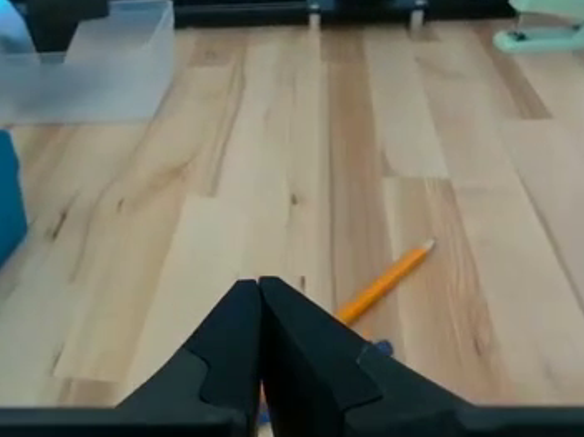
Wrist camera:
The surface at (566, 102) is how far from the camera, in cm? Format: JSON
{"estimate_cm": 46.2}
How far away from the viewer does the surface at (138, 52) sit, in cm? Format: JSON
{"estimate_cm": 40.4}
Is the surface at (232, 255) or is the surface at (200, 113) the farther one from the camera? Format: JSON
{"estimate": "surface at (200, 113)"}
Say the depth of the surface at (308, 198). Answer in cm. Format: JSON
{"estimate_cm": 36.1}
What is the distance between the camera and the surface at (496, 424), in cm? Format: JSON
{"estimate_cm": 3.8}
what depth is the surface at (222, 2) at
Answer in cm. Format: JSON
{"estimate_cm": 64.4}
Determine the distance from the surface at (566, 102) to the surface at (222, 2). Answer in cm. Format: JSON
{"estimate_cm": 39.0}
